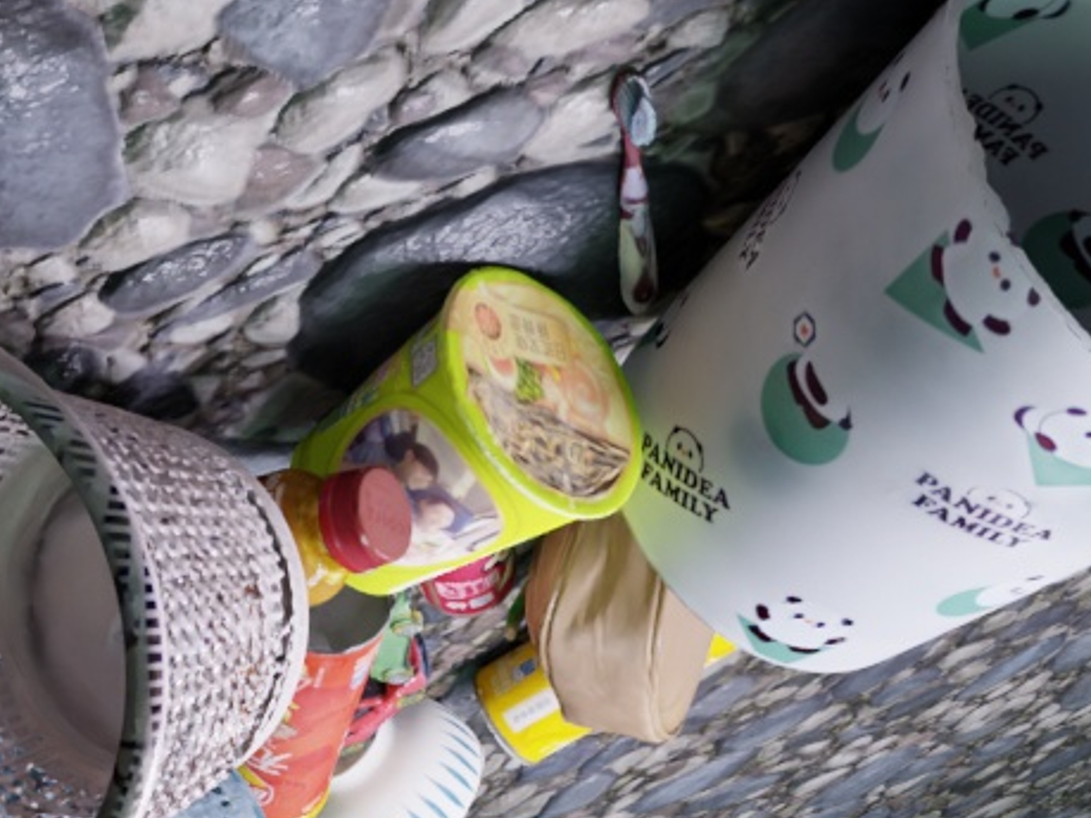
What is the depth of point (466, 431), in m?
0.861
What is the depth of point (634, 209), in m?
0.865
